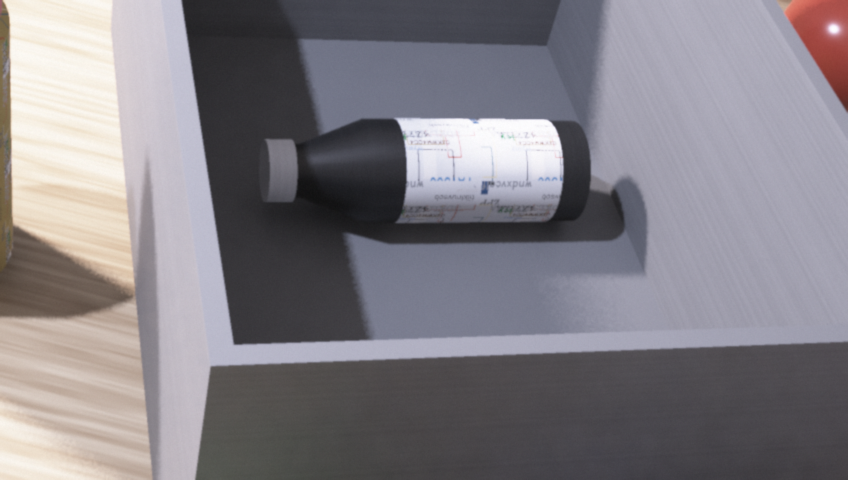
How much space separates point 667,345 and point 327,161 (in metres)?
0.26

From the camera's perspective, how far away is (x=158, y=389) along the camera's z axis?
0.54 meters

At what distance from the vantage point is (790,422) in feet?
1.59

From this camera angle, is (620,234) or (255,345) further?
(620,234)

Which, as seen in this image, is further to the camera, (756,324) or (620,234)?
(620,234)

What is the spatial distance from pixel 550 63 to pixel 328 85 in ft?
0.46

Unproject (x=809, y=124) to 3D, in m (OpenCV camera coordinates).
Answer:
(0.154, -0.046, 0.560)

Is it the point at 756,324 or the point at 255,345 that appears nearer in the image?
the point at 255,345

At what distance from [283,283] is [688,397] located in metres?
0.25

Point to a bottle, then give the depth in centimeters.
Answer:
[435,170], 66.7 centimeters

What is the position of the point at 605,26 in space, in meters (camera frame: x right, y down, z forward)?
(0.097, -0.114, 0.750)

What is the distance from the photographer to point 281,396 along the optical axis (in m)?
0.41

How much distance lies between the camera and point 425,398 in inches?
16.91

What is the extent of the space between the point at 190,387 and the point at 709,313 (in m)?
0.29

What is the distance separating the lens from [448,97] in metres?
0.78

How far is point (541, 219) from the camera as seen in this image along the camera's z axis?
2.304ft

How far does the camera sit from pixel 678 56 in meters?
0.67

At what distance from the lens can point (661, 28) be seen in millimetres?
686
